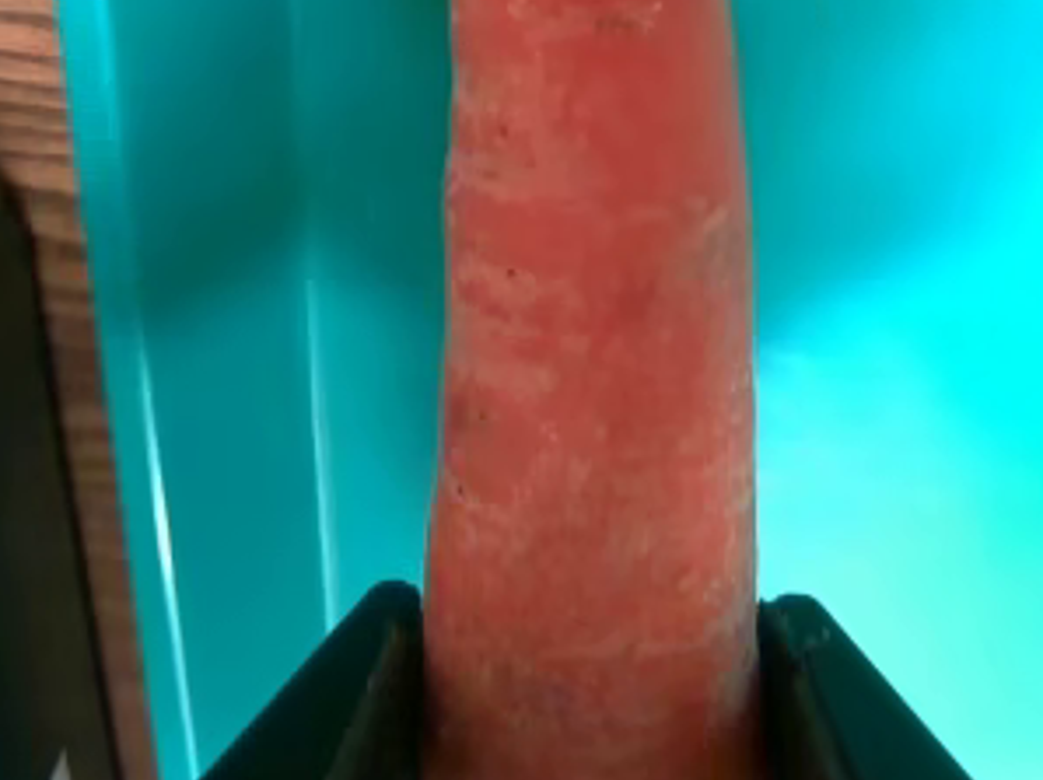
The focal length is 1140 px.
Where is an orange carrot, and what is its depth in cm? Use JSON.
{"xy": [596, 750], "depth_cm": 7.6}
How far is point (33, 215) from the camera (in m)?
0.122
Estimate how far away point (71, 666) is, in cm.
13.4
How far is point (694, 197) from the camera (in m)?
0.078
